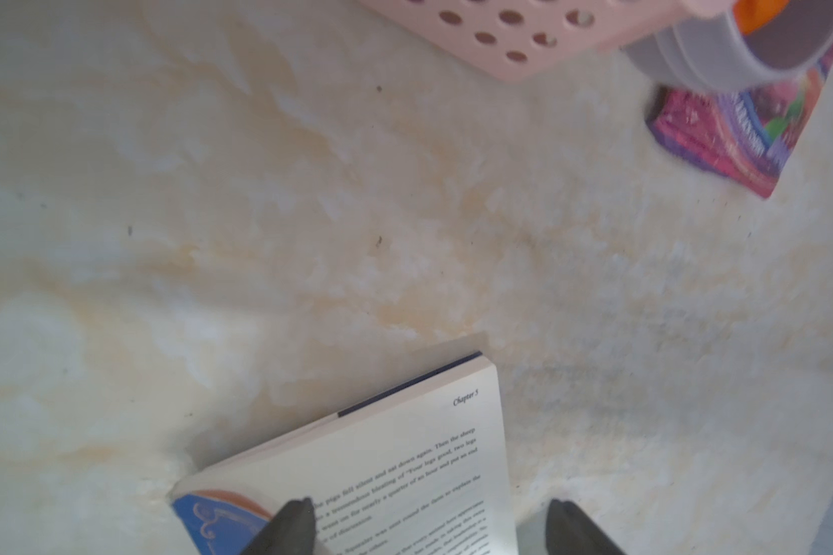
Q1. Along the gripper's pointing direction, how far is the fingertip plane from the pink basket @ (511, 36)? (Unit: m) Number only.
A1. 0.083

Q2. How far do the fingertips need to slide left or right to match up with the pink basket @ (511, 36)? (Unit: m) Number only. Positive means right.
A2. +0.034

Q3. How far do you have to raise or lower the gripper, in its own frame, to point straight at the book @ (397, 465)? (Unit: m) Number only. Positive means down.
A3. +0.061

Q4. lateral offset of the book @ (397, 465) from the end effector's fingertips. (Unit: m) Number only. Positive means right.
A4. -0.008

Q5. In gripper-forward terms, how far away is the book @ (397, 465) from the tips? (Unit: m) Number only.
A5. 0.060

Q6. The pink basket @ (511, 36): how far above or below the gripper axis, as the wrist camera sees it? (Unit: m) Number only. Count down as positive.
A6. -0.114

